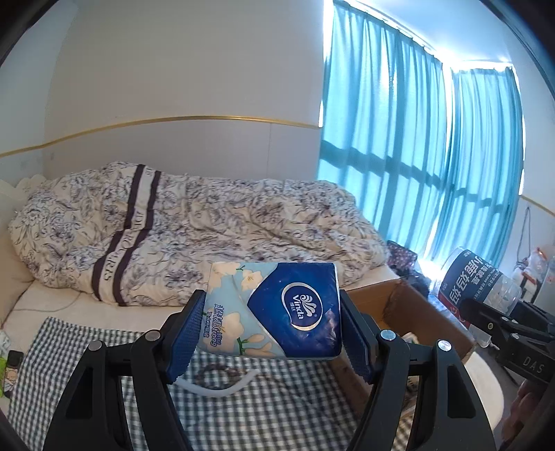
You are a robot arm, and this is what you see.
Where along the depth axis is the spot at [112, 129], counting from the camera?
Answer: 90.3 centimeters
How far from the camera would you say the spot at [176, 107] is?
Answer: 96.8 centimeters
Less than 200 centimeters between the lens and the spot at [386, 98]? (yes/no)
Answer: yes
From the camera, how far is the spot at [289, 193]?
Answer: 86.1 centimeters
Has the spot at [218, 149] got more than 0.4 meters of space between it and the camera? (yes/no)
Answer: yes
